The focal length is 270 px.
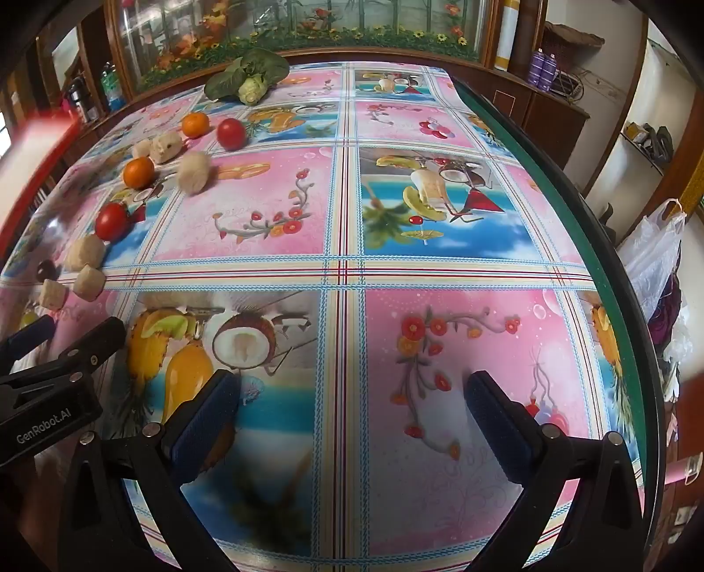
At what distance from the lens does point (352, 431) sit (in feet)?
0.323

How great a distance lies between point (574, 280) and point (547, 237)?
39mm

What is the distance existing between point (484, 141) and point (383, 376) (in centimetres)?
27.4

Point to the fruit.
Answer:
(112,221)

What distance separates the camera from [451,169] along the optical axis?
19.9 centimetres

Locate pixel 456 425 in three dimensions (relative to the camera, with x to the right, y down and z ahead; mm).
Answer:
(45, 55, 98)

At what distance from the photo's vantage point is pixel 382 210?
167mm

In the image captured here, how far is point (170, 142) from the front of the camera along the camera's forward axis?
19.6 cm

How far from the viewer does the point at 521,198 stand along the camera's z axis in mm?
183

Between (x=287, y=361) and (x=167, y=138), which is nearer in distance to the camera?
(x=287, y=361)

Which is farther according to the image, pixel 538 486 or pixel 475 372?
pixel 475 372

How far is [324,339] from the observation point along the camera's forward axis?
0.397ft

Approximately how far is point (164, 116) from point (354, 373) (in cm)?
55.0

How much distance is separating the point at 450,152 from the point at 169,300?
0.254 m

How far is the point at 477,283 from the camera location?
0.450 feet

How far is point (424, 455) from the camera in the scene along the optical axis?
92 millimetres

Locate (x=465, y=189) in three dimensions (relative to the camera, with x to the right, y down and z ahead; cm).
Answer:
(8.9, -8.0, 18.4)

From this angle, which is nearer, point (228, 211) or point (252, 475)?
point (252, 475)

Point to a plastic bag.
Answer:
(655, 255)
